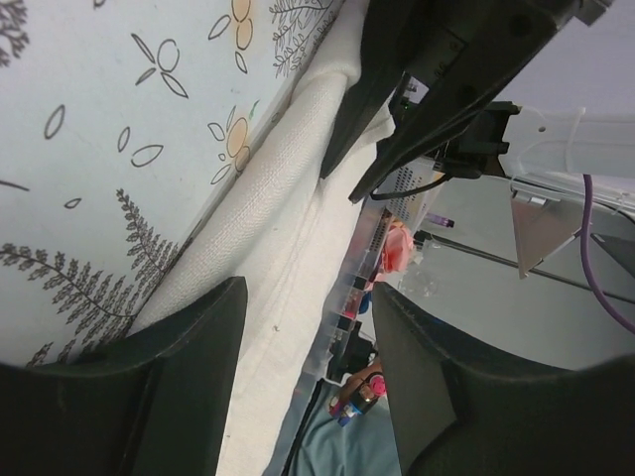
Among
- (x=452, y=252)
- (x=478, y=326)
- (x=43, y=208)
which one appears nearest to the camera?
(x=43, y=208)

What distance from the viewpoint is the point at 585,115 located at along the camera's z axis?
389mm

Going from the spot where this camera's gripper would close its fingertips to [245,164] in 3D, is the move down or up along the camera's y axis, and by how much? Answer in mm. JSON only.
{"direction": "up", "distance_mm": 44}

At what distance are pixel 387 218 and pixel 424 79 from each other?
3.159ft

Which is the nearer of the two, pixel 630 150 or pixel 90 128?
pixel 90 128

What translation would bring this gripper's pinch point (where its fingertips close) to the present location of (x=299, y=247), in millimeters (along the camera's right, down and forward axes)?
(-4, -15, 54)

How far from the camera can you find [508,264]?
298.8 centimetres

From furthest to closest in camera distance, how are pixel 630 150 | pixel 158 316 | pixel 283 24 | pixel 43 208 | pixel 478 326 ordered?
1. pixel 478 326
2. pixel 630 150
3. pixel 283 24
4. pixel 158 316
5. pixel 43 208

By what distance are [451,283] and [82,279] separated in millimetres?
3118

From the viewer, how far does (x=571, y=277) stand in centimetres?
289.9

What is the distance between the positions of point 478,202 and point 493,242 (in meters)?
0.398

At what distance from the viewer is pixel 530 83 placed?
682 millimetres

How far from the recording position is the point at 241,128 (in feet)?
0.399

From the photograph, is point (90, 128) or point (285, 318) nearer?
point (90, 128)

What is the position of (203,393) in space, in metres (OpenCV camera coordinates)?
(-0.027, 0.039, 0.098)

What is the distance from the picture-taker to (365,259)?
1.084 meters

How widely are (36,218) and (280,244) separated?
0.114 meters

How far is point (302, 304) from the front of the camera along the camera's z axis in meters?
0.223

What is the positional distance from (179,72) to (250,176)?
0.163 ft

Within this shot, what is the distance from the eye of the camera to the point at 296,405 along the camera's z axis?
22.10 inches

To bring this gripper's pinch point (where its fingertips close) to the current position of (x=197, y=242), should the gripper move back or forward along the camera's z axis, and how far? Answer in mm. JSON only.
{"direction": "back", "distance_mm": 33}

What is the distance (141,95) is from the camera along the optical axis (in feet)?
0.251

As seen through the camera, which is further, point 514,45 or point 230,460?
point 230,460

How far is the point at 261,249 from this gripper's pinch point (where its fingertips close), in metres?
0.024

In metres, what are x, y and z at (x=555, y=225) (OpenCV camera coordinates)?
(0.572, -0.037, 0.898)

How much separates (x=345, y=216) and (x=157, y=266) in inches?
7.21

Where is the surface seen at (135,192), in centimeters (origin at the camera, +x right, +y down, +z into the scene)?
(-3.8, -1.1, 8.5)
